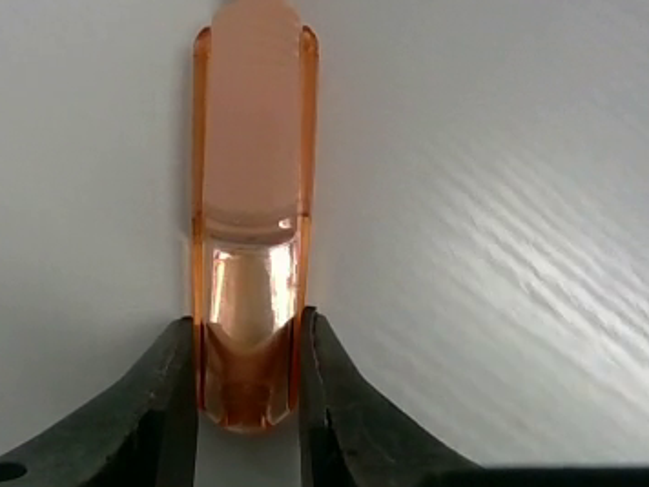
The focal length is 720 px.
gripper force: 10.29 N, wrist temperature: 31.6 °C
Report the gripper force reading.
10.29 N
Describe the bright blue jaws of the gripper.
The gripper's jaws aren't bright blue; they're dark grey or black.
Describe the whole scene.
Two dark gripper jaws reach in from the bottom of the view and close around the lower part of a see-through orange object with a paler, pinkish upper section. Behind it is a plain, light grey-white surface, with streaks of reflected light on the right.
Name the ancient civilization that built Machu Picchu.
Machu Picchu was built by the Inca civilization in the 15th century.
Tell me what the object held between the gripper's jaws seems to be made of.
Translucent plastic
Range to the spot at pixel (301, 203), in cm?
Approx. 14.8 centimetres.
